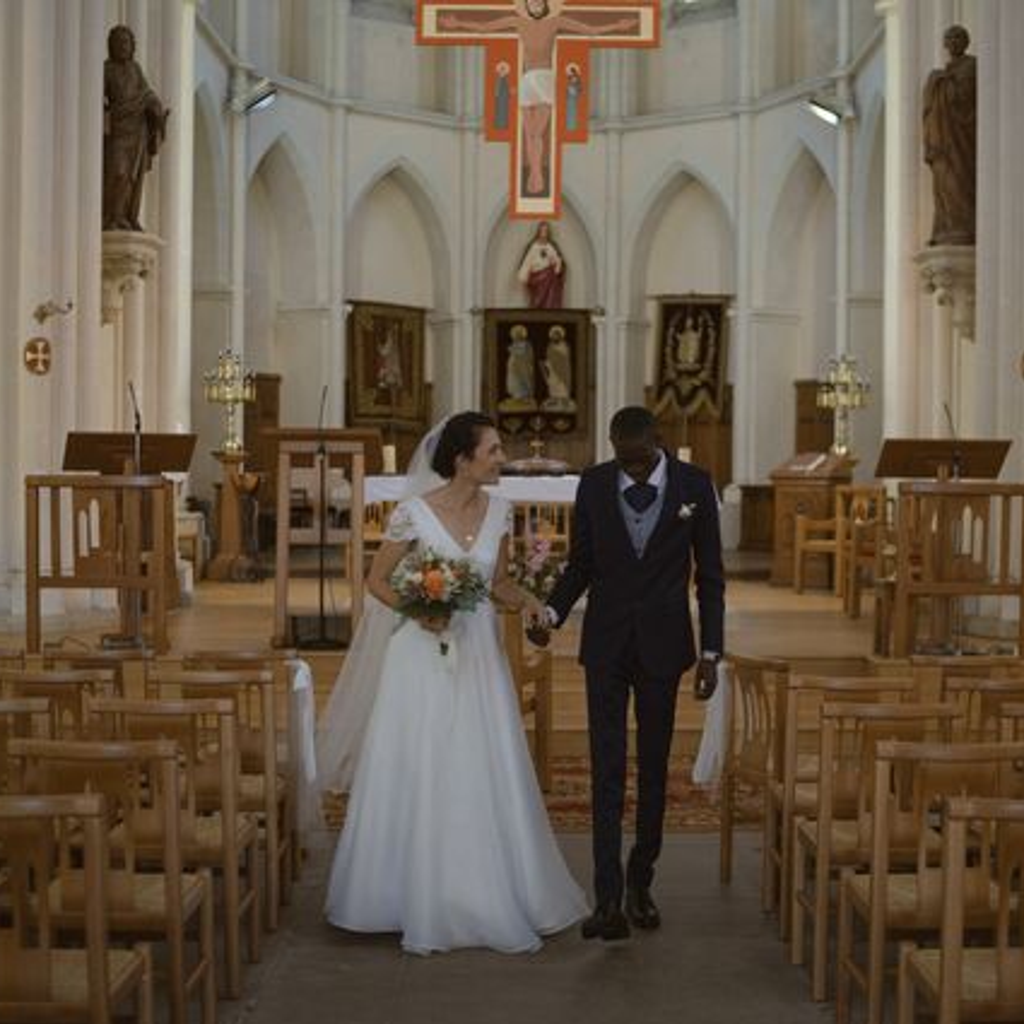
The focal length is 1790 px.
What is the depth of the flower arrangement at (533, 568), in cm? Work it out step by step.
Edges: (541, 537), (541, 601)
Real size ≈ 23.9 cm
Size in pixels = 601 − 537 = 64 px
Depth = focal length × real size / size in pixels = 1790 × 23.9 / 64 = 668.5 cm
